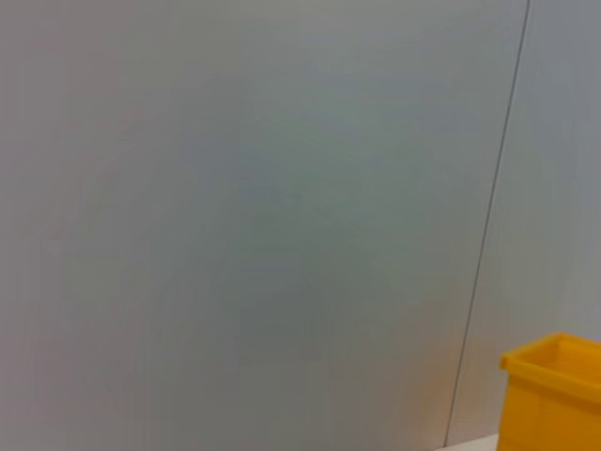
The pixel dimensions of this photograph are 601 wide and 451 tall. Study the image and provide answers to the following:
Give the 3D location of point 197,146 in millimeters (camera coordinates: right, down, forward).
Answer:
(-57, -48, 339)

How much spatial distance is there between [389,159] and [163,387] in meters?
0.226

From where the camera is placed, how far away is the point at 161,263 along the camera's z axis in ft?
1.114

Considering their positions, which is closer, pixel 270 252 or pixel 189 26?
pixel 189 26

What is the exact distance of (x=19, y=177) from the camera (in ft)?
0.943

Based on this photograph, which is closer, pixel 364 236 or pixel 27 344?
pixel 27 344

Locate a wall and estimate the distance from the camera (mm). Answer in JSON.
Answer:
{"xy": [263, 215], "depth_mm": 373}

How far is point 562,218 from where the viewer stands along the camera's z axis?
596 millimetres

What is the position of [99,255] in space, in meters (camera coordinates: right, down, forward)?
(-0.108, 0.015, 0.317)

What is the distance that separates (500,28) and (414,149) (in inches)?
5.41

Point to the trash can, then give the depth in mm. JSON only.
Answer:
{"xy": [554, 395], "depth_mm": 397}

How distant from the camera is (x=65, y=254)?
0.307 meters

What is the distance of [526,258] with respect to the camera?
22.33 inches

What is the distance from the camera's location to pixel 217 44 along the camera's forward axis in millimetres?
334

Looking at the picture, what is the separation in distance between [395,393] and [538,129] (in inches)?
10.98

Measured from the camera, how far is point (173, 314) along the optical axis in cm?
34.9

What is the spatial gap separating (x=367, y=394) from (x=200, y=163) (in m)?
0.239

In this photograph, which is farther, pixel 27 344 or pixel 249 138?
pixel 249 138

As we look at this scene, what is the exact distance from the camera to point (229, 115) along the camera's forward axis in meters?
0.347
